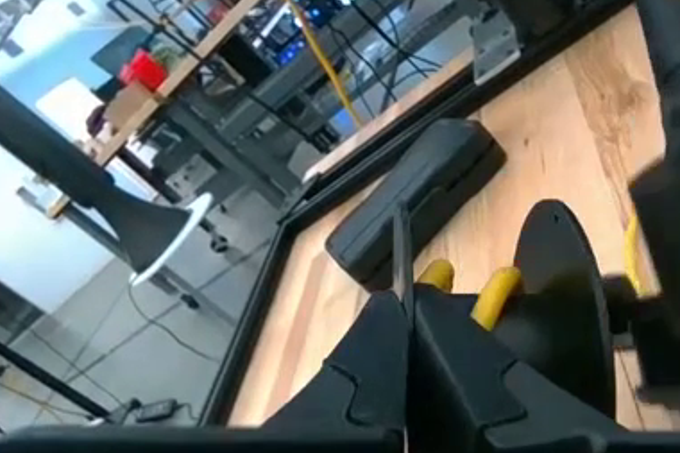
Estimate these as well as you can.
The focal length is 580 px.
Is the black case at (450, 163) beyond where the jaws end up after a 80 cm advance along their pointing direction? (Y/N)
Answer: N
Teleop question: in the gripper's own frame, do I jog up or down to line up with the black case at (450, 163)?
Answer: down
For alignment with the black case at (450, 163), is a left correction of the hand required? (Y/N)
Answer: N
